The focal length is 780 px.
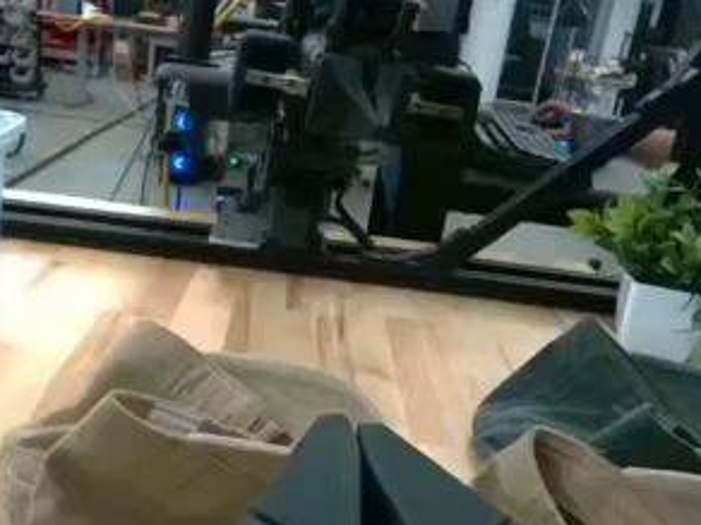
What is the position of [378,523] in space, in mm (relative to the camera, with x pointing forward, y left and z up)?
(84, -3, -29)

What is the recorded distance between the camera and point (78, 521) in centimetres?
28.8

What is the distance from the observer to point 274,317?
19.15 inches

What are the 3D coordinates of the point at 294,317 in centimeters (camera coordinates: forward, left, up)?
(49.0, 3.7, -3.5)

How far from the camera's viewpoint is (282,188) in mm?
590

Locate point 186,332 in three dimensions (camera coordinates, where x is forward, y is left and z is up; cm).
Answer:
(45.6, 9.9, -4.2)

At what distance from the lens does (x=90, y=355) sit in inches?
16.34

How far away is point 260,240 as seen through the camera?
0.60 m

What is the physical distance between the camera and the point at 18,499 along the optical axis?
0.30 metres

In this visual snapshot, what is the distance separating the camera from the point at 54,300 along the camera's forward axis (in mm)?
463

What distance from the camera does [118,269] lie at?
51.3cm

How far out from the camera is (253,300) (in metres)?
0.50
